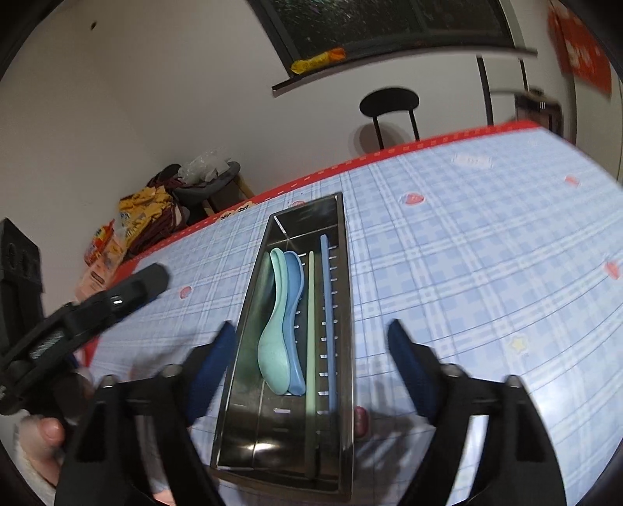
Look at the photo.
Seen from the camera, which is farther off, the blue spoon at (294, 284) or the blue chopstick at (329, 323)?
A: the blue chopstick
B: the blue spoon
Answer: B
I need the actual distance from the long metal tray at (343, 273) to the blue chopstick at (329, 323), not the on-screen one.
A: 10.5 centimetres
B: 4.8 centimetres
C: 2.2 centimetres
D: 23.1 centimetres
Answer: B
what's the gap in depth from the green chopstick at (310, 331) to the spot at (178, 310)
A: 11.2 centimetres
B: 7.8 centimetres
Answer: A
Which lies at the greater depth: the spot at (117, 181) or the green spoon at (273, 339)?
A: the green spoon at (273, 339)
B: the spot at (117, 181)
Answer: B
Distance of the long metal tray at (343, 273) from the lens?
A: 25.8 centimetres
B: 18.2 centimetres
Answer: B
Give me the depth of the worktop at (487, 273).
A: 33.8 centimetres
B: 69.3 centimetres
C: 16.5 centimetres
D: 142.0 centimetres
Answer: C
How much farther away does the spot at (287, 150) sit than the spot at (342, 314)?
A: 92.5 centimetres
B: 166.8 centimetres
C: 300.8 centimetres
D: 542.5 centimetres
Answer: A
